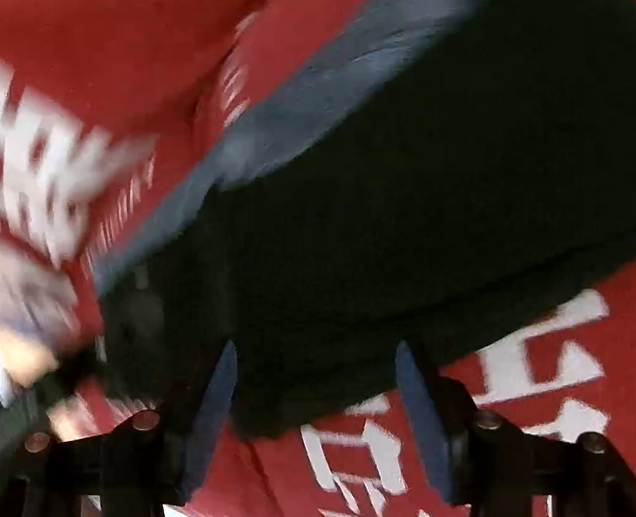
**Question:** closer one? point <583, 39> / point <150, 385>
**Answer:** point <583, 39>

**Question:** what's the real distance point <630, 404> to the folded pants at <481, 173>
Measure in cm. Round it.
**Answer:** 12

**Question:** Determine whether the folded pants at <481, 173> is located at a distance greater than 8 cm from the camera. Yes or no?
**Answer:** yes

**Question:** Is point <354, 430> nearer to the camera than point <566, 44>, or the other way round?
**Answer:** point <566, 44>

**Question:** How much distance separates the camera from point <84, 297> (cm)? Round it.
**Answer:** 57

